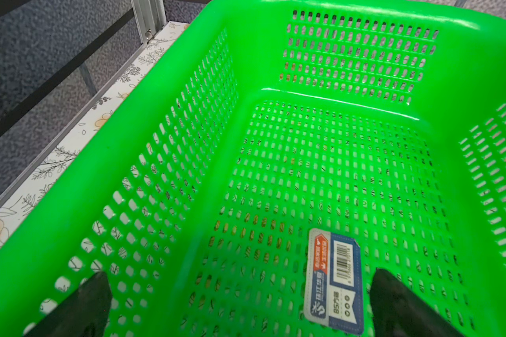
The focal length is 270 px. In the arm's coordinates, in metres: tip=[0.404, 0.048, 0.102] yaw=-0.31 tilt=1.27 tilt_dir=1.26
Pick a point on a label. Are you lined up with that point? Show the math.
Label: at (333, 297)
Spot straight below the gripper: (237, 335)
Error right in the image: about 0.059 m
Error up in the image: about 0.018 m
Image right, in the arm's axes = (cos(yaw), sin(yaw)) = (cos(-0.31), sin(-0.31)) = (0.952, -0.305)
Image up, in the arm's axes = (-sin(yaw), cos(yaw)) = (0.305, 0.952)
Move = error right * image right + error up * image up = 0.059 * (0.952, -0.305) + 0.018 * (0.305, 0.952) = (0.062, -0.001) m
Target = tip + move = (0.404, 0.048) + (0.062, -0.001) = (0.466, 0.047) m
Distance to move = sqrt(0.062^2 + (-0.001)^2) = 0.062 m
Lined up (within 0.02 m)? 0.062 >= 0.02, so no
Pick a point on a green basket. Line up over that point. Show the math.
Green basket: at (404, 126)
Spot straight below the gripper: (237, 335)
Error right in the image: about 0.162 m
Error up in the image: about 0.156 m
Image right, in the arm's axes = (cos(yaw), sin(yaw)) = (cos(-0.31), sin(-0.31)) = (0.952, -0.305)
Image up, in the arm's axes = (-sin(yaw), cos(yaw)) = (0.305, 0.952)
Move = error right * image right + error up * image up = 0.162 * (0.952, -0.305) + 0.156 * (0.305, 0.952) = (0.202, 0.099) m
Target = tip + move = (0.404, 0.048) + (0.202, 0.099) = (0.606, 0.147) m
Distance to move = sqrt(0.202^2 + 0.099^2) = 0.225 m
Lined up before the move (within 0.02 m)? 0.225 >= 0.02, so no
